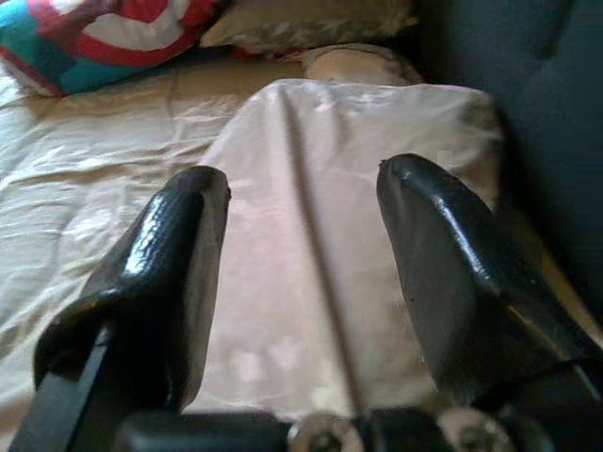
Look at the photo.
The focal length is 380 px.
### So how far away from us is point <430, 149> in this picture?
Approx. 15.5 in.

### From where this photo was taken, how far away is point <80, 126>?
Approx. 28.9 in.

### What's the distance to point <23, 141> from the camera position?
Approx. 28.3 in.

